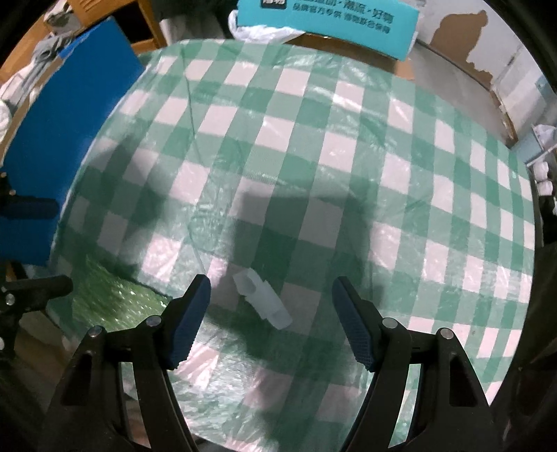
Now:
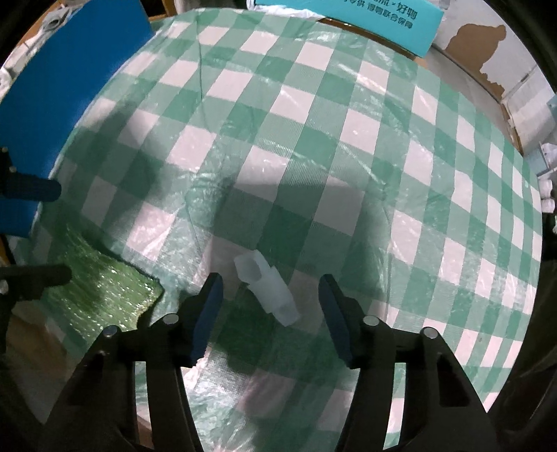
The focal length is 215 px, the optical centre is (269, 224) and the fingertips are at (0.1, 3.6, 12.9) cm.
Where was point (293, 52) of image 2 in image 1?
[272, 80]
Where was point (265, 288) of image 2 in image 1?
[260, 299]
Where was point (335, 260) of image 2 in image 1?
[320, 271]
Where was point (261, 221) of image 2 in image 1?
[254, 243]
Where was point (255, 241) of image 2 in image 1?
[249, 261]
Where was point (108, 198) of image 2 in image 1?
[121, 230]
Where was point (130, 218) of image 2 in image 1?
[142, 247]
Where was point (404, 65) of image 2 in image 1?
[379, 78]
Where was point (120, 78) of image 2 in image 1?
[118, 117]
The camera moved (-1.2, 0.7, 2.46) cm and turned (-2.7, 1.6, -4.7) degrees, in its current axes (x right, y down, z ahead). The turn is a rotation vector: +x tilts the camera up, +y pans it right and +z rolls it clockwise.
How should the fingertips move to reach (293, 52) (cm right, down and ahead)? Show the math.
Match in image 1: (272, 80)
Lens distortion: too large to triangulate
Depth by eye ≈ 15.6 cm
Right of the camera ≈ 2.3 cm
Down from the camera ≈ -16.6 cm
Offset = (right, down, depth) - fingertips = (2.3, -16.6, 15.6) - (0.1, 3.6, 12.9) = (2.2, -20.2, 2.7) cm
If I closed now, would that point be between the fingertips? no
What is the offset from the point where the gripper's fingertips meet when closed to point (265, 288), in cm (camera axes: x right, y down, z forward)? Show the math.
Match in image 1: (260, 299)
Lens distortion: too large to triangulate
Depth by eye ≈ 11.7 cm
Right of the camera = (x - centre x) * depth / focal length = (265 - 269) * 11.7 / 215 = -0.2 cm
Down from the camera = (y - centre y) * depth / focal length = (288 - 224) * 11.7 / 215 = 3.5 cm
Offset = (right, down, depth) - fingertips = (-0.2, 3.5, 11.7) - (0.1, 3.6, 12.9) = (-0.3, -0.1, -1.2) cm
If I closed now, would that point be between the fingertips? yes
